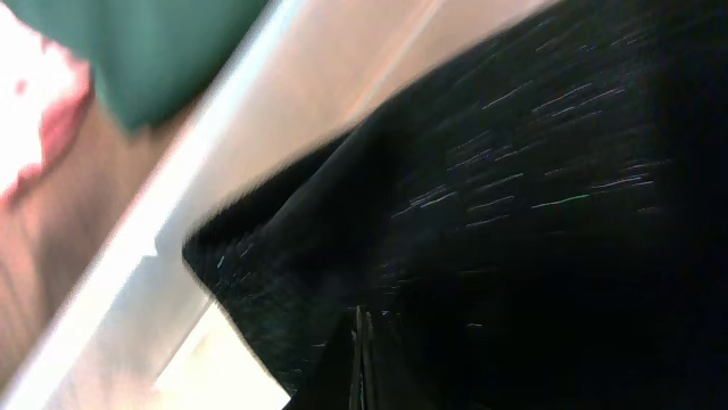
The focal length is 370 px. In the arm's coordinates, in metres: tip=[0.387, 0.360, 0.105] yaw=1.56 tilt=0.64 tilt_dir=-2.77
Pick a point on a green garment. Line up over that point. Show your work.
Green garment: pixel (157, 44)
Going straight down, the gripper lands at: (414, 300)
Offset right in the picture ≈ -0.137 m
Offset up in the picture ≈ 0.141 m
Picture right, in the arm's axes = (cos(yaw), sin(yaw)) = (cos(1.56), sin(1.56)) = (0.011, 1.000)
Picture up, in the arm's axes = (-sin(yaw), cos(yaw)) = (-1.000, 0.011)
Move = offset right · picture right + offset up · picture up = -0.137 · (0.011, 1.000) + 0.141 · (-1.000, 0.011) = (-0.143, -0.135) m
New position = tip + move = (0.387, 0.360) + (-0.143, -0.135) = (0.244, 0.225) m
Distance to move = √((-0.143)² + (-0.135)²) = 0.197 m
Lined up before the move (within 0.02 m)? 0.197 ≥ 0.02, so no
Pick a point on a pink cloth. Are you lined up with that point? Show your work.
Pink cloth: pixel (43, 75)
Going straight down, the gripper lands at: (414, 300)
Offset right in the picture ≈ -0.241 m
Offset up in the picture ≈ 0.140 m
Picture right, in the arm's axes = (cos(yaw), sin(yaw)) = (cos(1.56), sin(1.56)) = (0.011, 1.000)
Picture up, in the arm's axes = (-sin(yaw), cos(yaw)) = (-1.000, 0.011)
Move = offset right · picture right + offset up · picture up = -0.241 · (0.011, 1.000) + 0.140 · (-1.000, 0.011) = (-0.143, -0.239) m
New position = tip + move = (0.387, 0.360) + (-0.143, -0.239) = (0.244, 0.121) m
Distance to move = √((-0.143)² + (-0.239)²) = 0.279 m
Lined up (within 0.02 m)? 0.279 ≥ 0.02, so no
